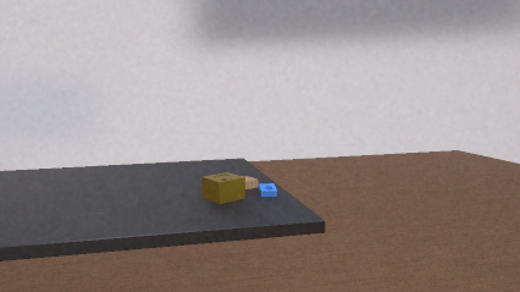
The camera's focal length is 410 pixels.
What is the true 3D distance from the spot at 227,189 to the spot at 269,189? 12.2 cm
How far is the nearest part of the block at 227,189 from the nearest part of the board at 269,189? 4.3 cm
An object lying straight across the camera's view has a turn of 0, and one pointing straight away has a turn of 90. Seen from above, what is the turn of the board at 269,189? 86°
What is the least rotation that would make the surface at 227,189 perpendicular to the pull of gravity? 90°
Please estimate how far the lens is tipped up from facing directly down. 81°
